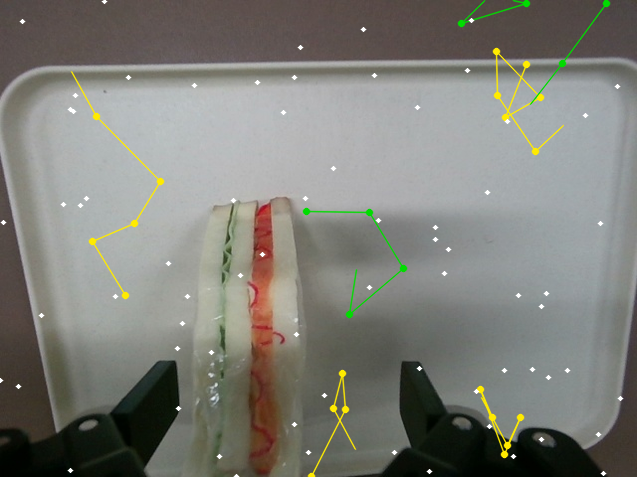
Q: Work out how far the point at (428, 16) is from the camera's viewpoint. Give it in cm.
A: 21.9 cm
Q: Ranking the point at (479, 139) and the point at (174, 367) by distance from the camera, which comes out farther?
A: The point at (479, 139)
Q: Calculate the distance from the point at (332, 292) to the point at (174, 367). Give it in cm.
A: 11.8 cm
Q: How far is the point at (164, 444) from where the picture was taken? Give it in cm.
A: 25.9 cm
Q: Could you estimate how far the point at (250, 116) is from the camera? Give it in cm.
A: 22.2 cm
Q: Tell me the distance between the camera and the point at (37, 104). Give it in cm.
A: 21.0 cm
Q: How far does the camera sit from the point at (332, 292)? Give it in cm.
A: 24.7 cm
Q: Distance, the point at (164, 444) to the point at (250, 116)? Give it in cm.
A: 22.2 cm
